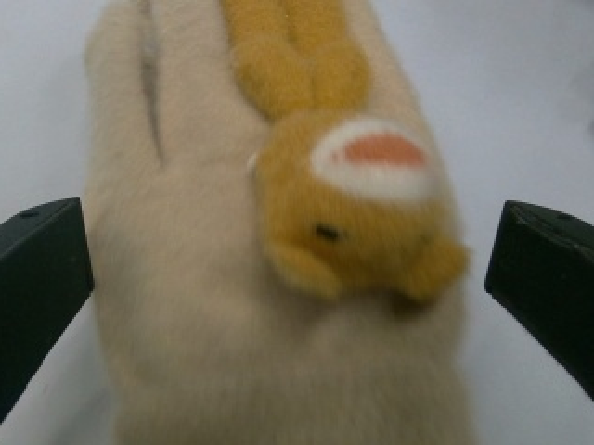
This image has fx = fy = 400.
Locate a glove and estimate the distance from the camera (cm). (223, 306), 8 cm
